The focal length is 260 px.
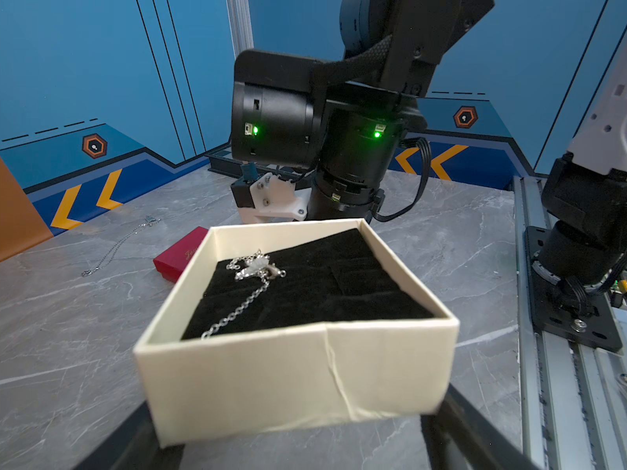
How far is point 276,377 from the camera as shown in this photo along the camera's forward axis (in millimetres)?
64

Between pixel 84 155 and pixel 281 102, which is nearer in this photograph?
pixel 281 102

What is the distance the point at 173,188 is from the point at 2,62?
0.307 m

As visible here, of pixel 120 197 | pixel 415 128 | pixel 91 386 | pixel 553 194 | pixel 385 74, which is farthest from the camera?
pixel 120 197

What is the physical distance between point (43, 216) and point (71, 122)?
174 millimetres

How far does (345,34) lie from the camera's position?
18.2cm

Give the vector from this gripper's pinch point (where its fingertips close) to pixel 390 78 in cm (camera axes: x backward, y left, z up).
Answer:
(-5.5, -4.7, 13.3)

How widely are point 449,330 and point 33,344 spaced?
0.438 meters

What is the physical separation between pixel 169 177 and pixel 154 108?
157mm

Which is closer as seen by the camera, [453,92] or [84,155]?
[84,155]

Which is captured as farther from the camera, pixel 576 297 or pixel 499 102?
pixel 499 102

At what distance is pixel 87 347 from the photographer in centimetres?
29.3

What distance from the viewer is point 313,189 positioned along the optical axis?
0.233 meters

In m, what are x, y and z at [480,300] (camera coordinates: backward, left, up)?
(-0.332, -0.205, -0.076)

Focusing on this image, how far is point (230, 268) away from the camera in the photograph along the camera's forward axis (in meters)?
0.131

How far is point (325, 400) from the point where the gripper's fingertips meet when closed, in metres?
0.032

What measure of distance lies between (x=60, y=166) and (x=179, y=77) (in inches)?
12.83

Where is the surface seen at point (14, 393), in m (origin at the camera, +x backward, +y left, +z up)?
(-0.256, 0.299, -0.148)

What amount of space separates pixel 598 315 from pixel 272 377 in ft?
1.348

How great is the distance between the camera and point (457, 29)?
0.484 ft

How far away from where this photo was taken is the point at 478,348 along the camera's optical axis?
283 millimetres

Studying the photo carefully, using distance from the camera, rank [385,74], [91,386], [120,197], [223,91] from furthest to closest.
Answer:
[223,91], [120,197], [91,386], [385,74]

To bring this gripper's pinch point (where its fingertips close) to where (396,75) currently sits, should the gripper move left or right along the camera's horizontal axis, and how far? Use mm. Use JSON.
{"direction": "right", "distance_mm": 50}

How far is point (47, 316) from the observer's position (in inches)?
12.90

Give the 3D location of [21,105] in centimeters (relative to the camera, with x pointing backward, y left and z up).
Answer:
(-42.3, 49.0, 20.3)

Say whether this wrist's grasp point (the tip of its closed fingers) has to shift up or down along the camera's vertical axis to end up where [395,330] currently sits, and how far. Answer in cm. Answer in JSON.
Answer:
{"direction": "up", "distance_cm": 2.8}

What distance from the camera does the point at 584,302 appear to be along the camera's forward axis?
11.78 inches
